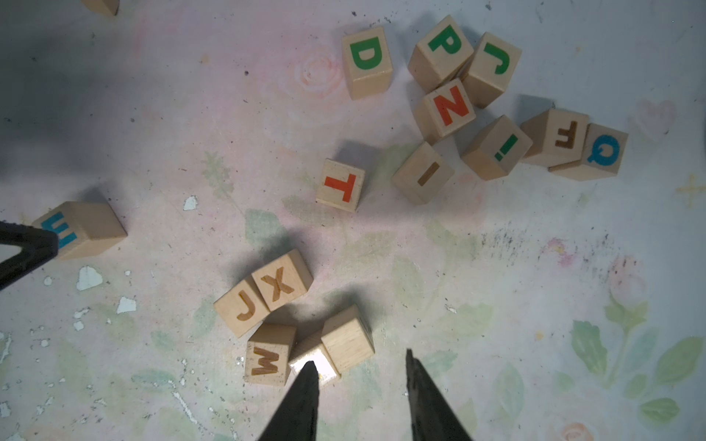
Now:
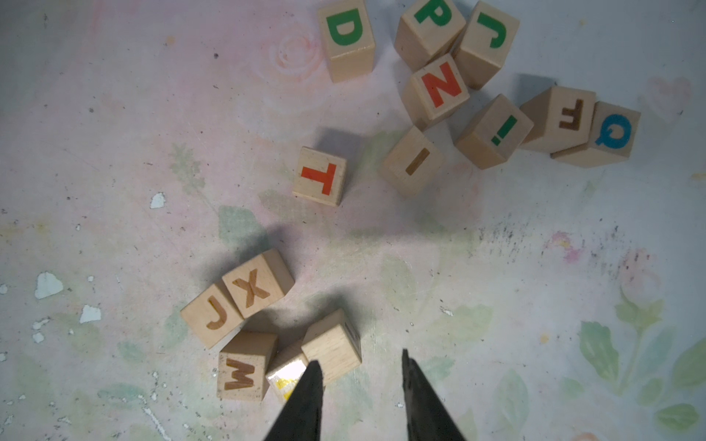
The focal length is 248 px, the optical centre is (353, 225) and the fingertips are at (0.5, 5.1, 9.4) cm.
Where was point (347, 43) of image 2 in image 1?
[368, 67]
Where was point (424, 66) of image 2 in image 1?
[435, 89]
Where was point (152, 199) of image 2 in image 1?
[185, 202]
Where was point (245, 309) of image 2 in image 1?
[271, 303]
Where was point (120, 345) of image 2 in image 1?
[153, 334]
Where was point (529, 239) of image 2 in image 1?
[527, 244]
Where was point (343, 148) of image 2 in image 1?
[360, 159]
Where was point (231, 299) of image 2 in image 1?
[259, 293]
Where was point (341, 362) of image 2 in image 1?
[356, 352]
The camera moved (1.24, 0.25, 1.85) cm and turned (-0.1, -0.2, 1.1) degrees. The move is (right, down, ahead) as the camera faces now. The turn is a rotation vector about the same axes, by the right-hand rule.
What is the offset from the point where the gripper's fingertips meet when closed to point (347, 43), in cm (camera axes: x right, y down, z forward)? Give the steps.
Match in image 1: (368, 67)
Lens distortion: small
Corrected for the turn = (368, 67) rotated by (0.1, 0.2, -1.1) degrees = (366, 66)
Disparity in y = 66 - 43 = 23 px
Pixels from centre = 66 - 225 = -159 px
Depth = (focal length · move down - pixels from centre · move ahead) / disparity = (248 · 0.25 - (-159) · 1.85) / 23 = (62 - (-294.15)) / 23 = 356.15 / 23 = 15.5 cm
Right of the camera ≈ -0.4 cm
Down from the camera ≈ -10.6 cm
Offset = (right, down, depth) - fingertips = (-0.4, -10.6, 15.5) - (0.5, 5.1, 9.4) = (-0.9, -15.7, 6.1) cm
Between the fingers? no
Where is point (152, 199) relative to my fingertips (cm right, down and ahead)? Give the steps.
Match in image 1: (185, 202)
Lens distortion: small
Corrected for the turn = (185, 202) rotated by (0.1, 0.2, -1.1) degrees = (186, 205)
Disparity in x = 186 - 152 = 34 px
Pixels from centre = 186 - 353 = -167 px
Depth = (focal length · move right - pixels from centre · move ahead) / disparity = (248 · 1.24 - (-167) · 1.85) / 34 = (307.52 - (-308.95)) / 34 = 616.47 / 34 = 18.1 cm
Right of the camera ≈ -14.8 cm
Down from the camera ≈ -1.8 cm
Offset = (right, down, depth) - fingertips = (-14.8, -1.8, 18.1) - (0.5, 5.1, 9.4) = (-15.3, -6.9, 8.7) cm
Between the fingers? no
